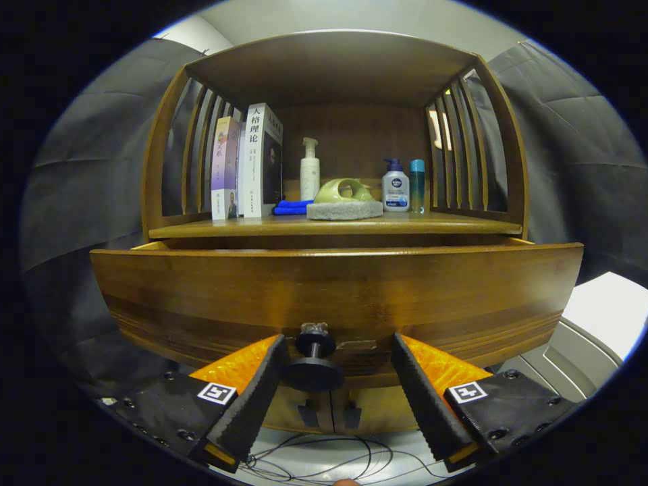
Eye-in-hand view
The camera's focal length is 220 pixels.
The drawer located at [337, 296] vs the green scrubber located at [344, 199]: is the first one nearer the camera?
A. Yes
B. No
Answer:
A.
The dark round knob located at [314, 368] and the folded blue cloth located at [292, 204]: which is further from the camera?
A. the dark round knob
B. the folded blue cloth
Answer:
B.
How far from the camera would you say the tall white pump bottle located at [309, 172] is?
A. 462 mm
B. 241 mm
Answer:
A.
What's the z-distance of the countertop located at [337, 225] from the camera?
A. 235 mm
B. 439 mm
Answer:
A.
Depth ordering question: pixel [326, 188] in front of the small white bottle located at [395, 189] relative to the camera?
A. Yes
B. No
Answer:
A.
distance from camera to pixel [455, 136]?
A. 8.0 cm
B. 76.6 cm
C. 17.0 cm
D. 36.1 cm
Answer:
D.
